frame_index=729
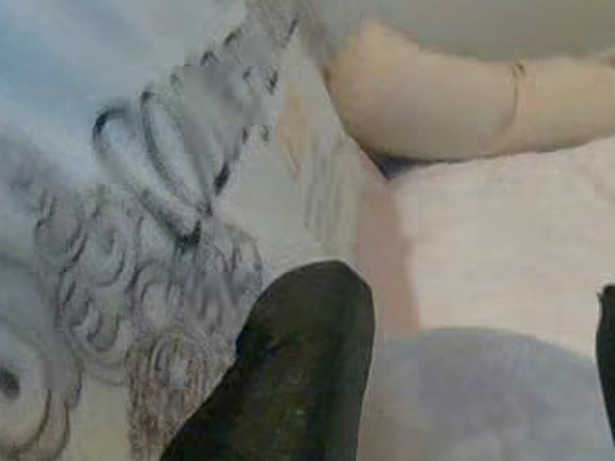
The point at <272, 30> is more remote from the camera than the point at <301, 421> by six hundred seventeen millimetres.
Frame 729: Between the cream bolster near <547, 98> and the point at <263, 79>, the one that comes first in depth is the point at <263, 79>.
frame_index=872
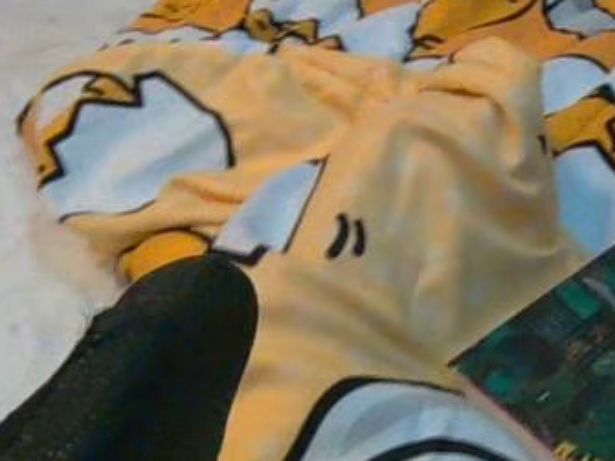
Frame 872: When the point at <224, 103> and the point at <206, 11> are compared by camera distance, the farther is the point at <206, 11>.
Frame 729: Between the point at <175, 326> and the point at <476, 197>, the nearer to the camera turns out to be the point at <175, 326>.
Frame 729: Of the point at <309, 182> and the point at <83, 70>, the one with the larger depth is the point at <309, 182>.
